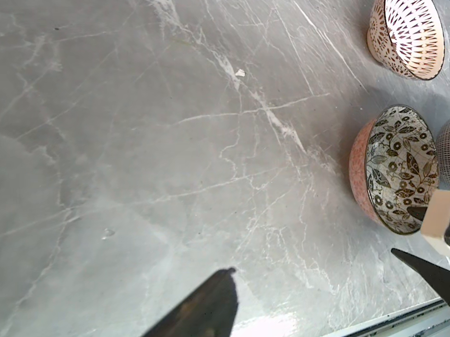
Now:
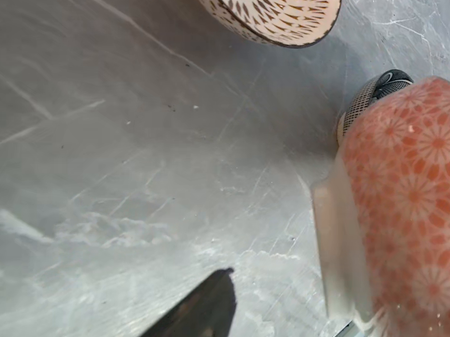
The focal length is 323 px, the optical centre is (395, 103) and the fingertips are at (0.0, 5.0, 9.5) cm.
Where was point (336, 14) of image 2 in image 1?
[440, 67]
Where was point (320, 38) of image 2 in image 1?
[432, 78]
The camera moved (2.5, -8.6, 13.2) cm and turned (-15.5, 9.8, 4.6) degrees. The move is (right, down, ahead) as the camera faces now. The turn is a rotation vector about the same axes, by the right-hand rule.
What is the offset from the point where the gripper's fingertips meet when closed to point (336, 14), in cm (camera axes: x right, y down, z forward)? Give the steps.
In image 1: (440, 67)
Lens distortion: small
Without the rotation = (440, 67) rotated by (15.5, -9.8, -4.6) degrees = (378, -27)
Parallax in x = 378 - 336 = 42 px
Pixels from centre = 378 - 395 = -17 px
Depth = (focal length × move right - pixels from centre × move ahead) / parallax = (323 × 2.5 - (-17) × 13.2) / 42 = (807.5 - (-224.4)) / 42 = 1031.9 / 42 = 24.6 cm
Right of the camera ≈ -4.5 cm
Down from the camera ≈ -6.4 cm
From the fingertips = (right, down, depth) - fingertips = (-4.5, -6.4, 24.6) - (0.0, 5.0, 9.5) = (-4.5, -11.4, 15.1) cm
Would the fingertips close on that exact spot? no
